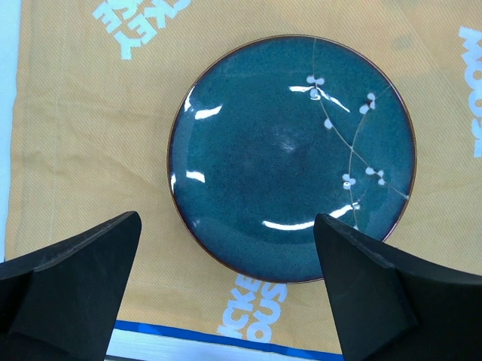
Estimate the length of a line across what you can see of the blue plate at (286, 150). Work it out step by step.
Physical size ≈ 21.1 cm
Edges: (185, 221), (396, 91)
Size in pixels = √((396 - 185)² + (221 - 91)²) = 248 px
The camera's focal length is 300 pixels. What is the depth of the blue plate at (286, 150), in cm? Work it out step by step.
Distance from the camera = focal length · physical size / size in pixels = 300 · 21.1 / 248 = 25.5 cm
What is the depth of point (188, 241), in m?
0.286
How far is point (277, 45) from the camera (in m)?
0.242
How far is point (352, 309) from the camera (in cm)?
10.0
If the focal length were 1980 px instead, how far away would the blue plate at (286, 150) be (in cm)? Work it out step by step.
Distance from the camera = focal length · physical size / size in pixels = 1980 · 21.1 / 248 = 168.5 cm
